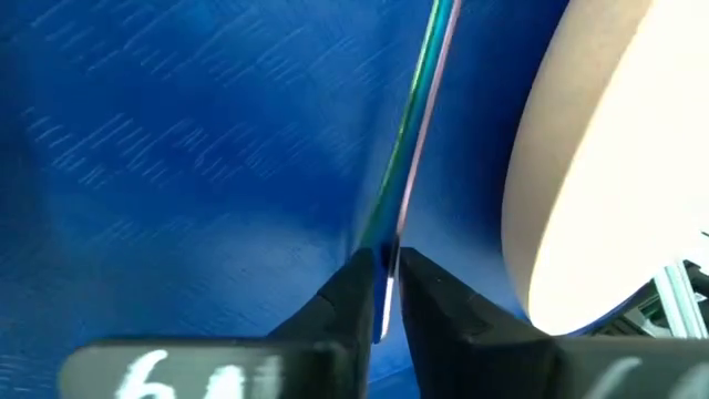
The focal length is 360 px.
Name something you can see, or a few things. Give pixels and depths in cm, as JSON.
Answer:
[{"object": "fork", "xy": [412, 145], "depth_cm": 11.0}]

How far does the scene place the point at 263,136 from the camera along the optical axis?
0.086 metres

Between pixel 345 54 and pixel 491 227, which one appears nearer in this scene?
pixel 345 54

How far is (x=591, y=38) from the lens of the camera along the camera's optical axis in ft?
0.260

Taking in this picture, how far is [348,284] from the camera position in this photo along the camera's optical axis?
78 mm

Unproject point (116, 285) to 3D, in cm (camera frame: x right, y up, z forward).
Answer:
(-5.8, -2.0, 8.6)

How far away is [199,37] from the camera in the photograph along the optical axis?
0.225 feet

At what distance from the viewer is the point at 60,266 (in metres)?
0.077

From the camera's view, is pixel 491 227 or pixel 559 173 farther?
pixel 491 227

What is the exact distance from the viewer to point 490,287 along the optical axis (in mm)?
192

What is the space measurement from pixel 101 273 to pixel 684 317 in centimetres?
43.3

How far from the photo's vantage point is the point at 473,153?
0.129m

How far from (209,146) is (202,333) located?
6.1cm

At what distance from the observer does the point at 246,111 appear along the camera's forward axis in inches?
3.18

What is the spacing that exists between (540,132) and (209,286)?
0.326 feet

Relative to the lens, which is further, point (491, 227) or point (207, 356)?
point (491, 227)

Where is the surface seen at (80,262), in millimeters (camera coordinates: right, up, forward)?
(-62, -13, 79)
